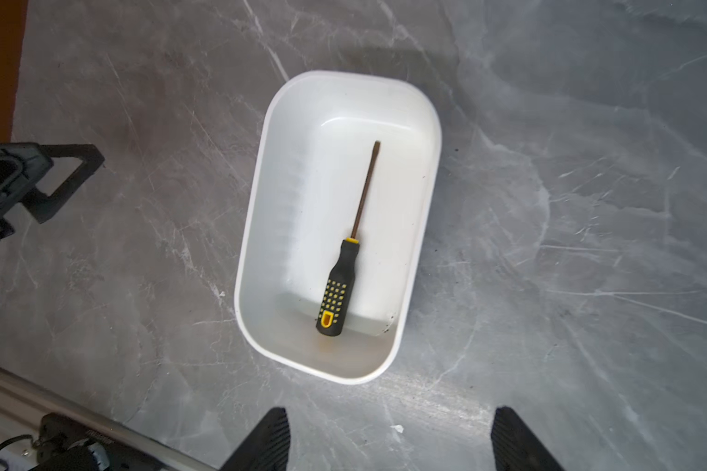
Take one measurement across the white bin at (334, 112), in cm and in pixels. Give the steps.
Actual size ≈ 24.5 cm
Edges: (306, 371), (364, 75)
Apparent size = √((364 - 306)² + (371 - 75)²) = 302 px
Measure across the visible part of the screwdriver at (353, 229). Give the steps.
Actual size ≈ 19.1 cm
Edges: (327, 335), (375, 141)
Apparent size = √((375 - 327)² + (335 - 141)²) = 200 px
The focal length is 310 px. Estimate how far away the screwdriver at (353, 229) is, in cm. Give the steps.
Distance from the camera = focal length · actual size / apparent size = 310 · 19.1 / 200 = 29.6 cm
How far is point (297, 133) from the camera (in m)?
0.32
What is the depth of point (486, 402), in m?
0.31
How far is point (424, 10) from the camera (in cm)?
31.6
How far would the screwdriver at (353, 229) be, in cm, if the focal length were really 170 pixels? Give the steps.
Distance from the camera = focal length · actual size / apparent size = 170 · 19.1 / 200 = 16.2 cm
